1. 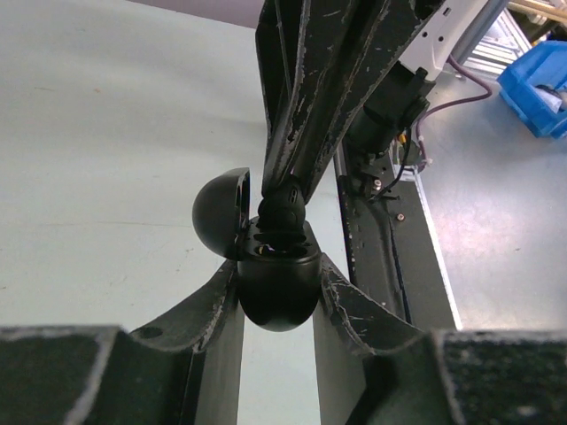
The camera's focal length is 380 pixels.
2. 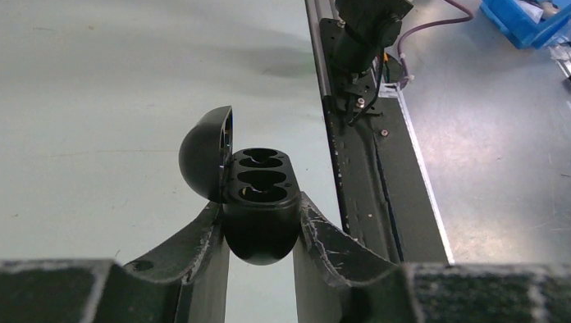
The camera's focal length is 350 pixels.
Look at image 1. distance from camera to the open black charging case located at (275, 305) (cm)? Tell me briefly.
Estimated at 10.3 cm.

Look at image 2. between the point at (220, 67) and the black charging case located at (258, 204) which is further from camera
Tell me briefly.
Looks like the point at (220, 67).

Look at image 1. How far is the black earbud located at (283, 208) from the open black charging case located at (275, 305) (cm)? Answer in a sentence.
The distance is about 3.7 cm.

